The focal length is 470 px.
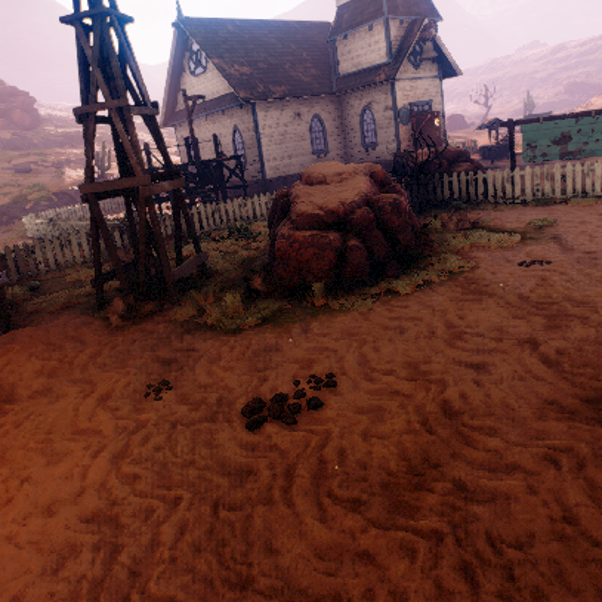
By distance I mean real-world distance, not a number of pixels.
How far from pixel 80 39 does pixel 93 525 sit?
308 inches

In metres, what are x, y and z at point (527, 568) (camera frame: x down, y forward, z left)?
(1.54, 3.02, -1.32)

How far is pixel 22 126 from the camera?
50.1 meters

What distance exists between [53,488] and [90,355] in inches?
117

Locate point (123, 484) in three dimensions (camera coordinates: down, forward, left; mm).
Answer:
(1549, 4253, 1531)

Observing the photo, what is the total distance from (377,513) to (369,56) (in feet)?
81.9

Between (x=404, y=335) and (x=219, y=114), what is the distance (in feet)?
75.8

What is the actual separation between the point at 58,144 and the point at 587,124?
50.8 meters

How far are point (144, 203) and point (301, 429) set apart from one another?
553 cm

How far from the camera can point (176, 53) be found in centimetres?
2632

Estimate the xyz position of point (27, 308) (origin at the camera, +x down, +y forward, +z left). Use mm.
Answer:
(117, 9866, 5737)

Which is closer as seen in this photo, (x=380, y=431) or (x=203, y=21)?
(x=380, y=431)

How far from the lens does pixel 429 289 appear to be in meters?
7.79

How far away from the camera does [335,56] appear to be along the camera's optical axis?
2547 centimetres

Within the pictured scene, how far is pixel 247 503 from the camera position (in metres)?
3.84

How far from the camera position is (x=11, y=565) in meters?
3.58

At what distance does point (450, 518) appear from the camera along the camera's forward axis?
345cm

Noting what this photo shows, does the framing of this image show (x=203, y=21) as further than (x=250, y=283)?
Yes

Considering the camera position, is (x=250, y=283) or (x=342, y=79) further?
(x=342, y=79)

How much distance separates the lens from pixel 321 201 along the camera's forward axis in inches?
333

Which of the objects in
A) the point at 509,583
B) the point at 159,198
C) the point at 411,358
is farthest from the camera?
the point at 159,198

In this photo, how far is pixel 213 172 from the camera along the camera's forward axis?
2014 centimetres

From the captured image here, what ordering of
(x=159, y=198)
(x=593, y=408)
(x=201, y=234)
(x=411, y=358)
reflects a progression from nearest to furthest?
(x=593, y=408)
(x=411, y=358)
(x=201, y=234)
(x=159, y=198)
